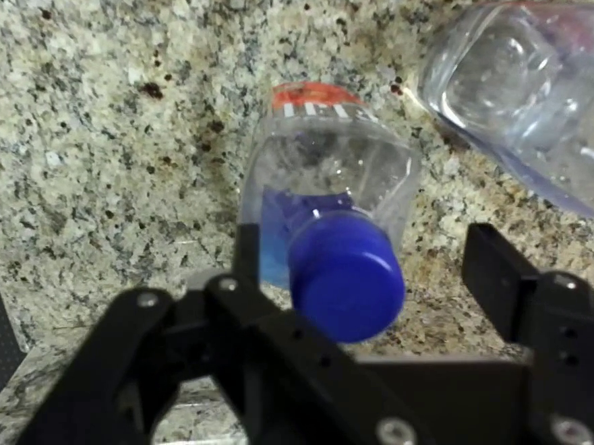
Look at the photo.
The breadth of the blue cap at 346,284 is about 29 millimeters.
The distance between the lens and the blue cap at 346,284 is 126 millimeters.
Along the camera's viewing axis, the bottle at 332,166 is 165 millimeters out.
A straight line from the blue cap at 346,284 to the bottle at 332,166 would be 52 millimeters long.
